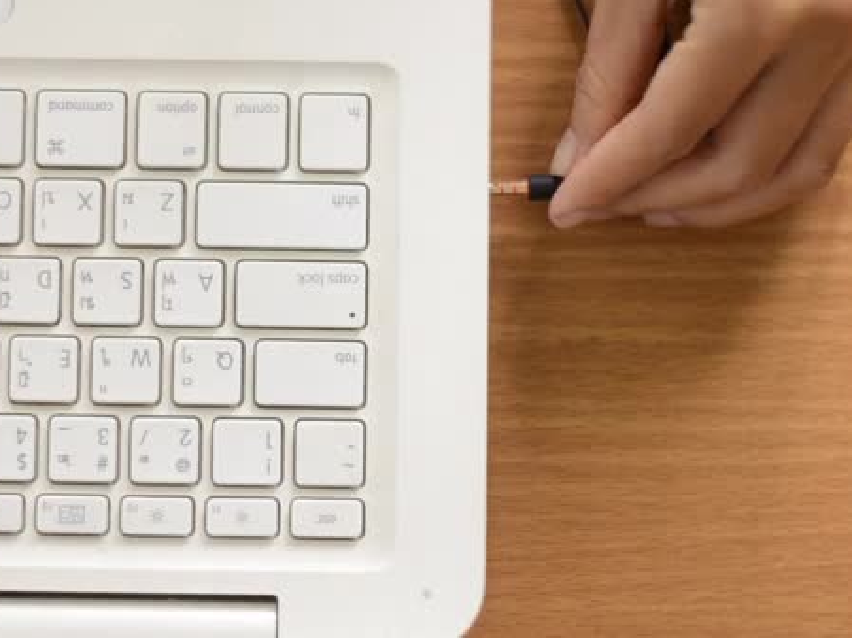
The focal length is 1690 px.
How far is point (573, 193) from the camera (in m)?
0.413
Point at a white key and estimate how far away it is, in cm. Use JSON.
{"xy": [284, 216], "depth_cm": 39.8}
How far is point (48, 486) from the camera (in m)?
0.400
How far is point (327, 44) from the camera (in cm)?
39.8
